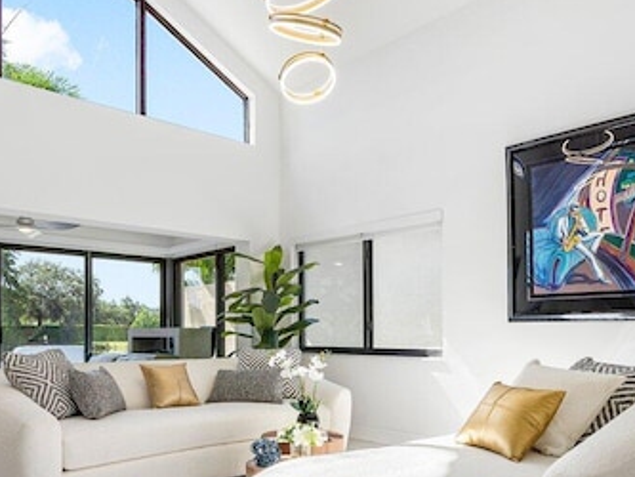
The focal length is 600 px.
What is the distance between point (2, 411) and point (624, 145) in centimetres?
401

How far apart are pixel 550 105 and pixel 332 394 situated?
2.53 metres

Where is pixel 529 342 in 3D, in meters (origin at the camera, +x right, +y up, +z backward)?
(1.49, -0.75, -4.27)

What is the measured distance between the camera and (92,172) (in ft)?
17.3

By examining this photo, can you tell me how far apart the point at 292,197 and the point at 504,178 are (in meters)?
2.52

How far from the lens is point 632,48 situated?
13.2 feet

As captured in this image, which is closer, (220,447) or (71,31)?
(220,447)

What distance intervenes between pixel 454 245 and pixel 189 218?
2.58 m

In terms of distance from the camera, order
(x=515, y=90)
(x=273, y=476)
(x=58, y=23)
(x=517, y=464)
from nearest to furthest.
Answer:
(x=273, y=476) → (x=517, y=464) → (x=515, y=90) → (x=58, y=23)

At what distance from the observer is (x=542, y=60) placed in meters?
4.48

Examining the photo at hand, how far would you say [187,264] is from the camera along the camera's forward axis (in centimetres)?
811

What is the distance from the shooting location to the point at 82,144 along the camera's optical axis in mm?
5263

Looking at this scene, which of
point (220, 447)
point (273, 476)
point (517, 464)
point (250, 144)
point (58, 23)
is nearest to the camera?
point (273, 476)

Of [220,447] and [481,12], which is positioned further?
[481,12]

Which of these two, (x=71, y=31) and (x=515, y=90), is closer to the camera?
(x=515, y=90)

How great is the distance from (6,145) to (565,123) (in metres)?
4.18

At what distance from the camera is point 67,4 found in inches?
223

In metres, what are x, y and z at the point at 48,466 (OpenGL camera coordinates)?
(-1.37, -1.17, -2.91)

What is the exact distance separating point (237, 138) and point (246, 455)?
3.74 meters

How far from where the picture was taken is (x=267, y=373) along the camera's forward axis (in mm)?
4418

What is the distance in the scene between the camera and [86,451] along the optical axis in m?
3.08

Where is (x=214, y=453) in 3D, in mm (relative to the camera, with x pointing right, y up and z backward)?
(-657, -1370, -3684)

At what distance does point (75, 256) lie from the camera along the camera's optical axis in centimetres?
750
